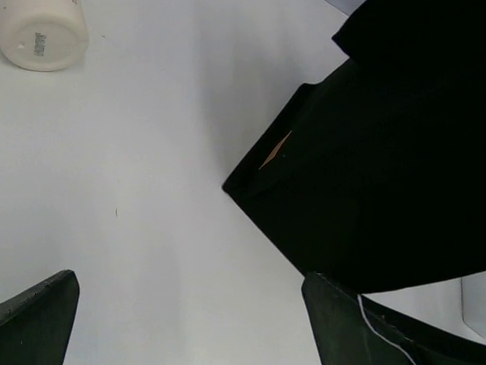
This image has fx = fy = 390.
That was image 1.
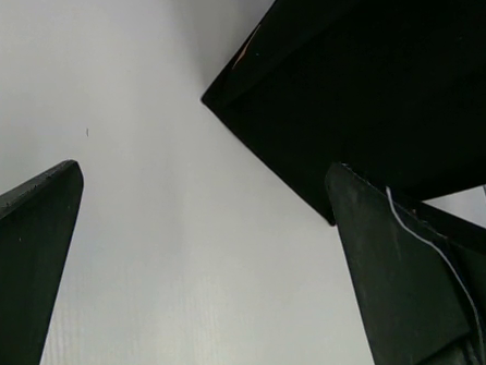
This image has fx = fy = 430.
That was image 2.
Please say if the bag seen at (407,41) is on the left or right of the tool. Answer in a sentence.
With the gripper as reference, the bag seen at (407,41) sits to the right.

